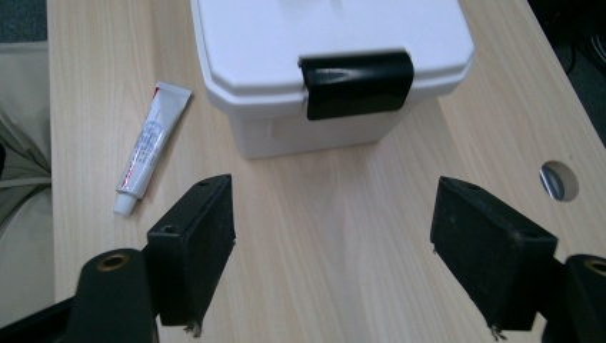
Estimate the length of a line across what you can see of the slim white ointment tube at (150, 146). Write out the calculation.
True span ≈ 13.4 cm
Endpoints: (124, 215), (174, 86)
Apparent span = √((174 - 124)² + (215 - 86)²) = 138 px
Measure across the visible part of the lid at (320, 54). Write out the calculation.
True span ≈ 17.3 cm
Endpoints: (199, 54), (472, 54)
Apparent span = 472 - 199 = 273 px
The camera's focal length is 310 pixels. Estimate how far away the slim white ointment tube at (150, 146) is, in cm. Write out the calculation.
Depth = focal length × true span / apparent span = 310 × 13.4 / 138 = 30.1 cm
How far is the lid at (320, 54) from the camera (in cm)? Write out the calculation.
Depth = focal length × true span / apparent span = 310 × 17.3 / 273 = 19.6 cm
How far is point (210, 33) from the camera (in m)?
0.178
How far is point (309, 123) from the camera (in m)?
0.243
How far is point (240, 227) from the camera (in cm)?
28.9
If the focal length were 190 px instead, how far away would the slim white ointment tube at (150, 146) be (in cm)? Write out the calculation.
Depth = focal length × true span / apparent span = 190 × 13.4 / 138 = 18.4 cm
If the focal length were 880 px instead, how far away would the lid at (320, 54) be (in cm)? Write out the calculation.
Depth = focal length × true span / apparent span = 880 × 17.3 / 273 = 55.8 cm
